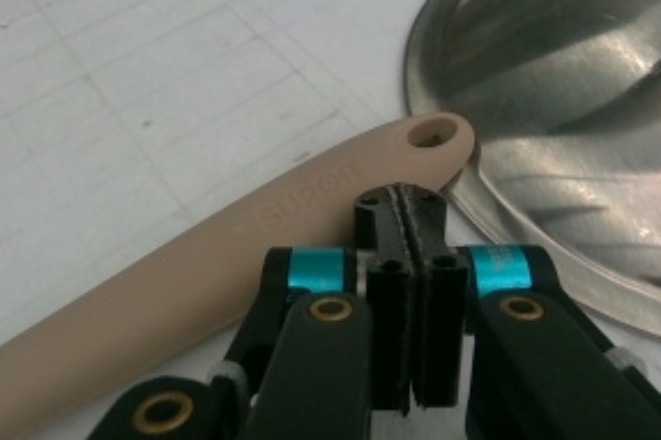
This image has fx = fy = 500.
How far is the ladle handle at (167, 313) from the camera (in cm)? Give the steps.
Actual span ≈ 1.7 cm
Edge pixels: (137, 263), (186, 346)
Span in the image = √((186 − 137)² + (346 − 263)²) = 96 px
Distance from the camera = focal length × actual span ÷ span in the image = 500 × 1.7 ÷ 96 = 8.9 cm
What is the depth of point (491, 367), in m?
0.062
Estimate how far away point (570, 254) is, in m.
0.107
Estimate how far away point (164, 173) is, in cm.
12.7
